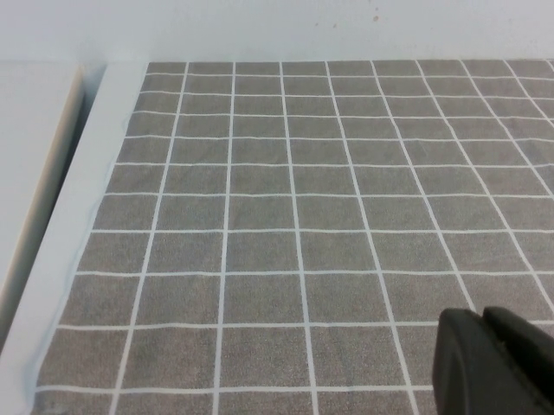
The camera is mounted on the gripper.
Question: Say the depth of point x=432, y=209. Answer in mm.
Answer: 399 millimeters

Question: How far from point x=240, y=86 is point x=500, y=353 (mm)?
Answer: 504 millimeters

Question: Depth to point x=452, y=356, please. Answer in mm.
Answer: 100 millimeters

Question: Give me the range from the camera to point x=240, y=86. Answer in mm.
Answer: 560 millimeters

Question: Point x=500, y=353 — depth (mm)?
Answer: 89 millimeters

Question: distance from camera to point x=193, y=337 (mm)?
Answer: 299 millimeters

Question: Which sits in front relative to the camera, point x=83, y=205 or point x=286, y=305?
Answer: point x=286, y=305

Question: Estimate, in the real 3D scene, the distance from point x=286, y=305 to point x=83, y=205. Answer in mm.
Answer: 179 millimeters

